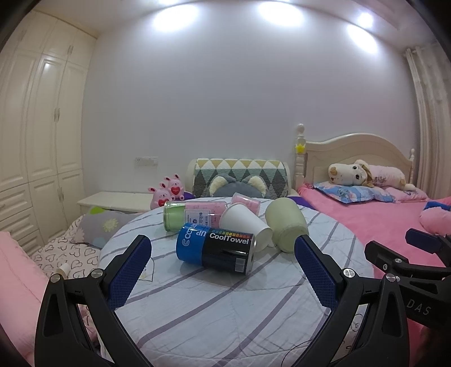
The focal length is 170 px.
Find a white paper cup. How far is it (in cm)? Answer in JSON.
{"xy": [244, 224], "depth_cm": 29.8}
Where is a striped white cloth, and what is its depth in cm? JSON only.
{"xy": [214, 305], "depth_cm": 17.2}
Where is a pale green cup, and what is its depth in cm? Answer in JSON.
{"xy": [286, 223], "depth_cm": 28.0}
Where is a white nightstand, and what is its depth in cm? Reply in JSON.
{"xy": [115, 200], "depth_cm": 129.6}
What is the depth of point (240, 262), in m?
0.212
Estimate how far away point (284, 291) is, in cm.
19.0
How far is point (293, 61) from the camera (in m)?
1.105
